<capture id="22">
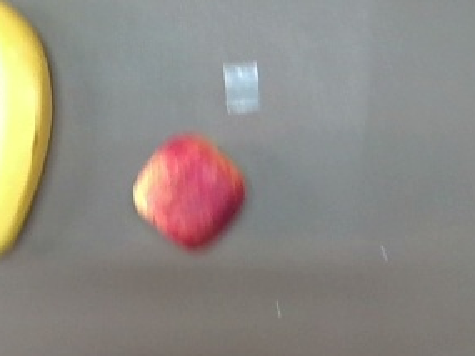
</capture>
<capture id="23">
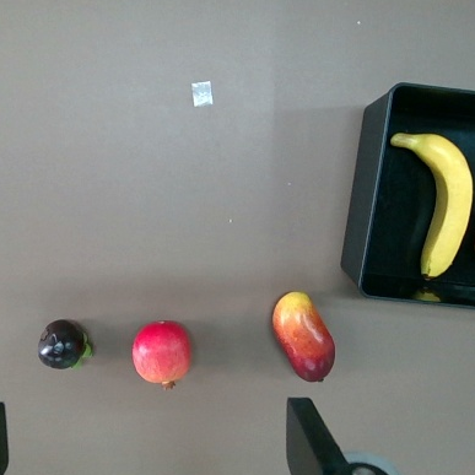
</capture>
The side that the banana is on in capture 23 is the right.
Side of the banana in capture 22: left.
